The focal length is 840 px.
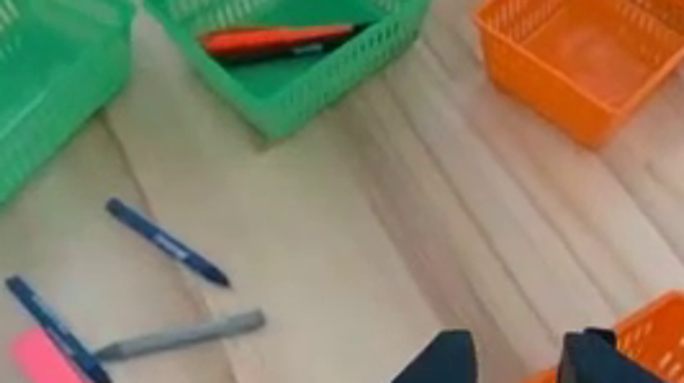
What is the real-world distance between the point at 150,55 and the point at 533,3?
0.254 meters

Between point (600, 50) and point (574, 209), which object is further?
point (600, 50)

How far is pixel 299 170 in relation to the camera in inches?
20.21

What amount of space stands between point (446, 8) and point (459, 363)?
20.42 inches

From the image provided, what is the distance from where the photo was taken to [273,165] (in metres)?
0.516

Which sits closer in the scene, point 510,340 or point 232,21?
point 510,340

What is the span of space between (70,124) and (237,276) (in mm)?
139

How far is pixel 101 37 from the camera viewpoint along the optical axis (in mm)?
501

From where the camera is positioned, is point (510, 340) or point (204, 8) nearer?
point (510, 340)

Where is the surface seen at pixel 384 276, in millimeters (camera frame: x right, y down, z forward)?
(25, 48, 473)

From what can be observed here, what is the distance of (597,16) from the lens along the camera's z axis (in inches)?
22.69

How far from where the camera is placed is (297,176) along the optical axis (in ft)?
1.677

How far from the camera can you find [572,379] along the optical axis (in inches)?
3.61

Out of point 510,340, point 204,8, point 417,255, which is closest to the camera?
point 510,340

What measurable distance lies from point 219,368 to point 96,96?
189 millimetres

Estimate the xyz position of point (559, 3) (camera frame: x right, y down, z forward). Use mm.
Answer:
(151, -129, 566)

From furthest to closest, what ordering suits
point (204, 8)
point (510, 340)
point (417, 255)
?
point (204, 8)
point (417, 255)
point (510, 340)

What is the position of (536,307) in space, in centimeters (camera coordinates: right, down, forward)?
(11.0, 6.5, 45.9)

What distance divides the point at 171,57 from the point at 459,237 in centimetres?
22.6

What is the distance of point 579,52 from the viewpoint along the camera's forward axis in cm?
55.9

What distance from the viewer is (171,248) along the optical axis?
0.481 metres

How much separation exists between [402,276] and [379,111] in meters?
0.118

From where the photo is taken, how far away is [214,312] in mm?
464
